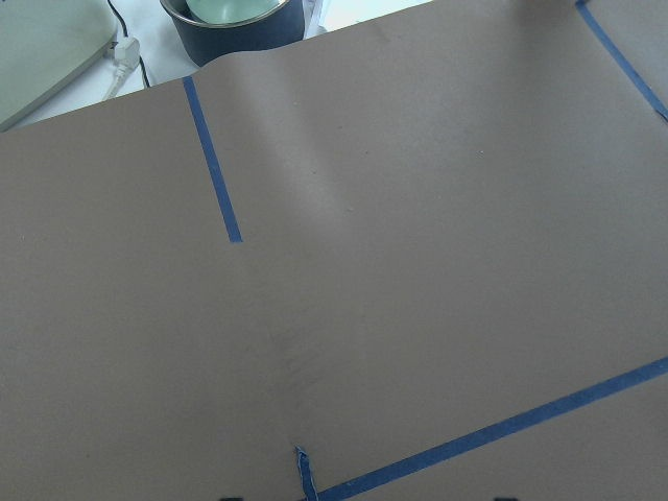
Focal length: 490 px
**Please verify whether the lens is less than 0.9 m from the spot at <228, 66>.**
Yep

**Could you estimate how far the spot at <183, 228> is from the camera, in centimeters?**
37 cm

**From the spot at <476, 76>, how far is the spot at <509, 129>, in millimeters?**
54 mm

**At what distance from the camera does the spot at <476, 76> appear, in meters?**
0.39 m

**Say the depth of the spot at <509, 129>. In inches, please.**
15 in

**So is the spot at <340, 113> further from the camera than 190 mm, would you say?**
Yep

